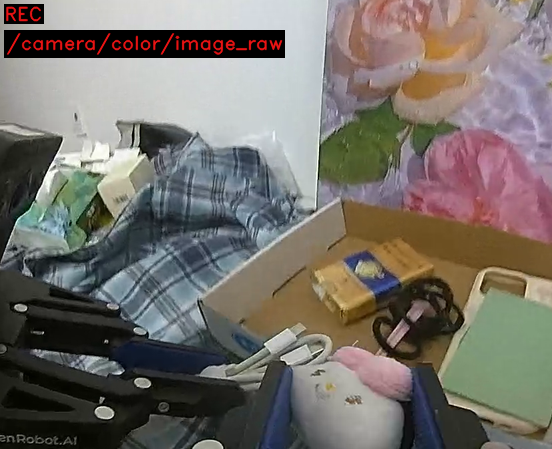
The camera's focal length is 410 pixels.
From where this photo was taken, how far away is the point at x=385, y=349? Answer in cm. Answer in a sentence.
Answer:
In camera coordinates, the point at x=385, y=349 has a depth of 24.5 cm.
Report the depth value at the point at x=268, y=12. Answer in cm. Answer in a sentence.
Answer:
The range from the camera to the point at x=268, y=12 is 48.4 cm.
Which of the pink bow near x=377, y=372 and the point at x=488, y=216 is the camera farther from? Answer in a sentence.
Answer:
Of the pink bow near x=377, y=372 and the point at x=488, y=216, the one with the larger depth is the point at x=488, y=216.
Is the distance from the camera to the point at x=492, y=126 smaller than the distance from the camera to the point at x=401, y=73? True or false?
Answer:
True.
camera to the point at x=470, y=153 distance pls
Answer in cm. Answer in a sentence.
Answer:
The camera's distance to the point at x=470, y=153 comes out to 32.1 cm.
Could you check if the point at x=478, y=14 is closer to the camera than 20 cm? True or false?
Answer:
False.
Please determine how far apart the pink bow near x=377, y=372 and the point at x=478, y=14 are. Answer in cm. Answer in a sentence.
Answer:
The distance separating the pink bow near x=377, y=372 and the point at x=478, y=14 is roughly 32.8 cm.
